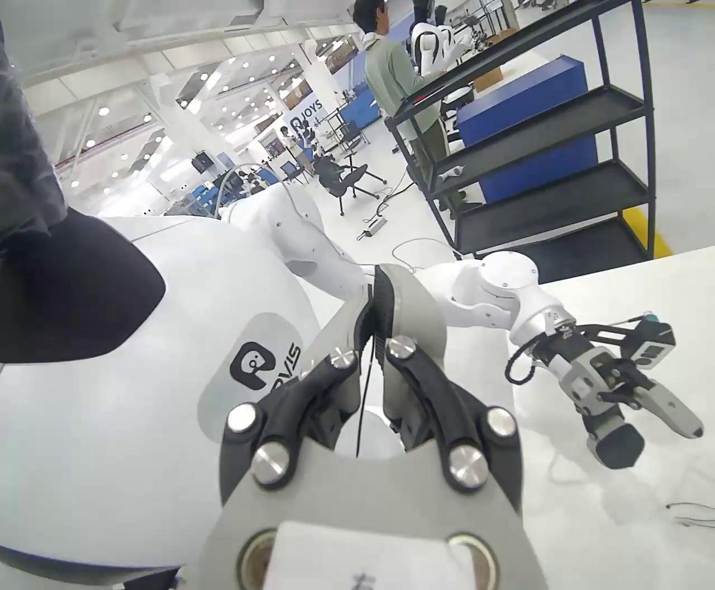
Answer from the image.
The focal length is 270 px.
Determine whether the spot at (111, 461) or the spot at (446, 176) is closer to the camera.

spot at (111, 461)

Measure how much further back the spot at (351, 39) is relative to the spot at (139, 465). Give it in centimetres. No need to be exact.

509

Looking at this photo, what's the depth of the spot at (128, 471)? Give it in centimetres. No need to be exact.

15

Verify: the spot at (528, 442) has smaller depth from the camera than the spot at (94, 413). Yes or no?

no

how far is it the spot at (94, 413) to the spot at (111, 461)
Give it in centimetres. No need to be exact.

3

